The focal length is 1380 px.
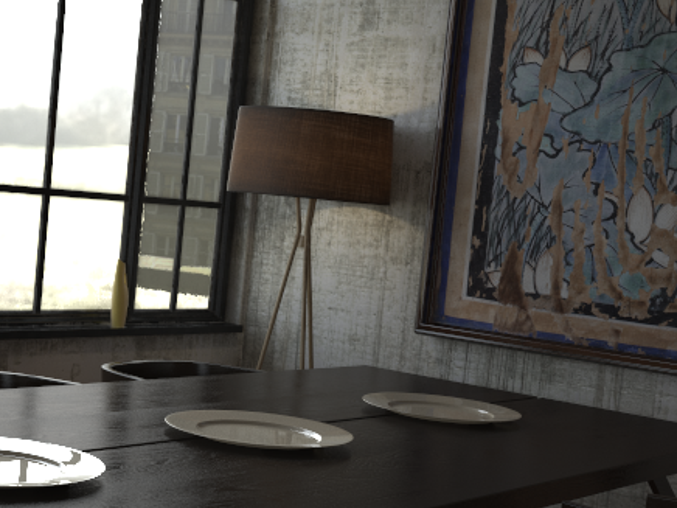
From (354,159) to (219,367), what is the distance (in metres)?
1.19

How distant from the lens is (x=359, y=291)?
21.9ft

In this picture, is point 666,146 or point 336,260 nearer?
point 666,146

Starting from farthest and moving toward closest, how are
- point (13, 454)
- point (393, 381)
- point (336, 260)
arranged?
1. point (336, 260)
2. point (393, 381)
3. point (13, 454)

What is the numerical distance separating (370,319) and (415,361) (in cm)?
32

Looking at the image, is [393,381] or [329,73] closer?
[393,381]

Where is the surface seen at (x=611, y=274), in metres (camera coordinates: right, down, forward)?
(1.13, 0.09, 5.89)

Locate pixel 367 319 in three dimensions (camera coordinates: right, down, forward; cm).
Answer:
(14, 31, 665)

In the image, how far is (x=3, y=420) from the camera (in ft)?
11.9

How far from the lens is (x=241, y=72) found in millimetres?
6966

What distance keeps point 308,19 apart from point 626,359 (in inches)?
93.1

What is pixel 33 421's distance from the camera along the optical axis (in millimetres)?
3664

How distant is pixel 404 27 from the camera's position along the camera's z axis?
6576mm

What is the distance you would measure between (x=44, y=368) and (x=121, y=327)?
48cm

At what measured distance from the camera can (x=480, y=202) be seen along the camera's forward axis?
625 cm

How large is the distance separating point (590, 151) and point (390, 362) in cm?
139

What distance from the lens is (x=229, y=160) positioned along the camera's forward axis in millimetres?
6982

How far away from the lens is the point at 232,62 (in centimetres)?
695

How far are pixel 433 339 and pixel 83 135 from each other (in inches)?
73.3

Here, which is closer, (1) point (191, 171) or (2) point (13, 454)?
(2) point (13, 454)

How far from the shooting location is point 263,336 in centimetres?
700

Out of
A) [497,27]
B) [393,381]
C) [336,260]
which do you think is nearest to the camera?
[393,381]

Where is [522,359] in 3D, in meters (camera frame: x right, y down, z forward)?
(0.81, 0.47, 6.18)
